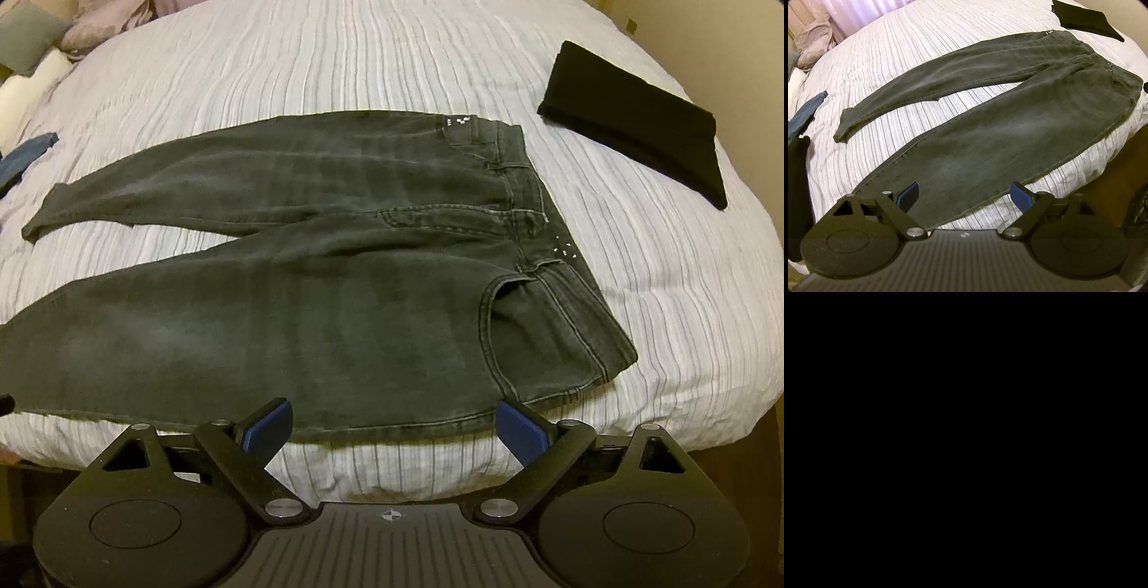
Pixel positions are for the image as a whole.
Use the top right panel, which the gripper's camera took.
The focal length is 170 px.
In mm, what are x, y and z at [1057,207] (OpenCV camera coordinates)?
(50, 33, 78)

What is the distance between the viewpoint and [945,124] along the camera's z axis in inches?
13.93

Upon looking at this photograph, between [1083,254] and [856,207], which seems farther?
[856,207]

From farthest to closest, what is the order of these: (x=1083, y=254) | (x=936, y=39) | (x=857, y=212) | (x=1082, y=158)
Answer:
(x=936, y=39), (x=1082, y=158), (x=857, y=212), (x=1083, y=254)

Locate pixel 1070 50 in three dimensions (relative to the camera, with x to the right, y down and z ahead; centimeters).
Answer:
(30.9, -29.2, 37.0)

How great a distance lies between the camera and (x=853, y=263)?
0.128 feet

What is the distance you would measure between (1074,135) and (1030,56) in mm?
246

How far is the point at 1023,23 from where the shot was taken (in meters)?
0.490

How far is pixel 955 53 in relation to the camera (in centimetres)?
45.8

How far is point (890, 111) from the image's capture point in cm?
41.2

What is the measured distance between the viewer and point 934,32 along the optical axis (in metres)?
0.551

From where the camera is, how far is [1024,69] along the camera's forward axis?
0.369 metres

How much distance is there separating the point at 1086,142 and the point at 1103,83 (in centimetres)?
18.6

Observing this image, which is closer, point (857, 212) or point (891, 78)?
point (857, 212)

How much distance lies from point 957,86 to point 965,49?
0.166 metres

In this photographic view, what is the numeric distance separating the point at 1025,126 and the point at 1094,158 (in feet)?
0.552

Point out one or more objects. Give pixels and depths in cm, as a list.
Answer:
- striped bed [882,51]: 57.4 cm
- dark grey jeans [990,126]: 32.9 cm

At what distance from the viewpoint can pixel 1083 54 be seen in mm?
354
